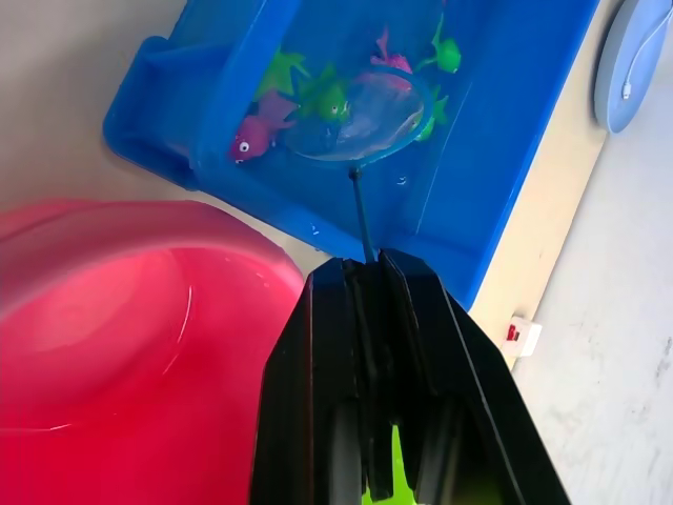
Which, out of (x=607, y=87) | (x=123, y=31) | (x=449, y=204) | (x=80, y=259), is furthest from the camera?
(x=607, y=87)

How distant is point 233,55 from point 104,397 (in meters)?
0.137

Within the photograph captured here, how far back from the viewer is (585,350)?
0.622 meters

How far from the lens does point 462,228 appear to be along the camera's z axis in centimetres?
24.8

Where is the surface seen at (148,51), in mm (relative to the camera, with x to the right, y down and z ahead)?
(-69, -72, 149)

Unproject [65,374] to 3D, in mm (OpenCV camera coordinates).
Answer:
(-99, 46, 149)

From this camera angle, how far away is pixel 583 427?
599 millimetres

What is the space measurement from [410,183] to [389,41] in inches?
3.30

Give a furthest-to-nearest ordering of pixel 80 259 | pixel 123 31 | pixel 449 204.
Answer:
pixel 449 204
pixel 123 31
pixel 80 259

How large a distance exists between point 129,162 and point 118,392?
90 mm

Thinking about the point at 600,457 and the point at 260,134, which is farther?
the point at 600,457

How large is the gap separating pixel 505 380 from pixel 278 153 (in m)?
0.148

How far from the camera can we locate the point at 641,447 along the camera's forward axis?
55.5 centimetres

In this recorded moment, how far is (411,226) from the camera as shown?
26.4 centimetres

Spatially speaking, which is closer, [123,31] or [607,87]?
[123,31]

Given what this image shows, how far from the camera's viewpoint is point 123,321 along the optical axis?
15.6 centimetres

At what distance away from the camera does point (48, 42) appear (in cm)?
13.1

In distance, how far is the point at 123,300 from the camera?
0.154m

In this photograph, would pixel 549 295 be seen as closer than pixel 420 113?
No

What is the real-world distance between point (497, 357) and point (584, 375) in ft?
2.216

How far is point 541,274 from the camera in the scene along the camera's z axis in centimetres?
54.8

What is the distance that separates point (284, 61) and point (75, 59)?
78 millimetres

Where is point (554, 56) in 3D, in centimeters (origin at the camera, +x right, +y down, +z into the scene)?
(12.8, -11.4, 24.0)
